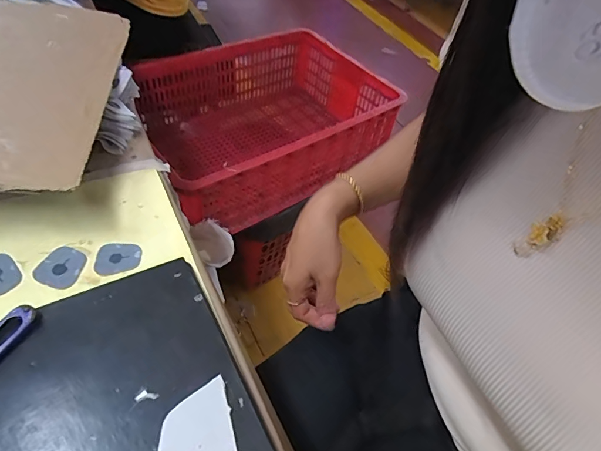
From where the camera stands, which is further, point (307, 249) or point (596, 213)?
point (307, 249)

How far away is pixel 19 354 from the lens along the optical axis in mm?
283

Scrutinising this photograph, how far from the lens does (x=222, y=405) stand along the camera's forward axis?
28.0 cm

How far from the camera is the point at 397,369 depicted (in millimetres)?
398

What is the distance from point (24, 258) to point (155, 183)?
13.4 cm

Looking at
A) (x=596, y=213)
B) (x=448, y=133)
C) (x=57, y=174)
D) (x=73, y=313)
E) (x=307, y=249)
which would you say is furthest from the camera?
(x=307, y=249)

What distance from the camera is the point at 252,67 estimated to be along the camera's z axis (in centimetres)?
114.3

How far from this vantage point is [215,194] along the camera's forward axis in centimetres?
76.6

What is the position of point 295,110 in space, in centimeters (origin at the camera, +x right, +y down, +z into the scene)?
(-1.4, -32.5, 118.4)

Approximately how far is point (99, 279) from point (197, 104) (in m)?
0.830

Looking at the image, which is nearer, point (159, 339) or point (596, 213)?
point (596, 213)

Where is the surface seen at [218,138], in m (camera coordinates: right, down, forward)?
(-0.223, -0.235, 1.133)

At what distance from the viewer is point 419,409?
350mm

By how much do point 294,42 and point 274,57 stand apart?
76 mm

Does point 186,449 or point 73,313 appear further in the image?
point 73,313

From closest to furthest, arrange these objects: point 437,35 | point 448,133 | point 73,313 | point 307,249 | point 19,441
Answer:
point 448,133
point 19,441
point 73,313
point 307,249
point 437,35

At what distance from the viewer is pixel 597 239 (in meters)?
0.189

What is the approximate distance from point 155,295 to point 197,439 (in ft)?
0.377

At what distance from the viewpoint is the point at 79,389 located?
0.913ft

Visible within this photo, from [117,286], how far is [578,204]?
31.1cm

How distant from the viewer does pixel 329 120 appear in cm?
118.9

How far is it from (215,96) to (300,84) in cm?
25.3

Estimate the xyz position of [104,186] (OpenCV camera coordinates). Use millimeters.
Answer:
(-199, -40, 424)
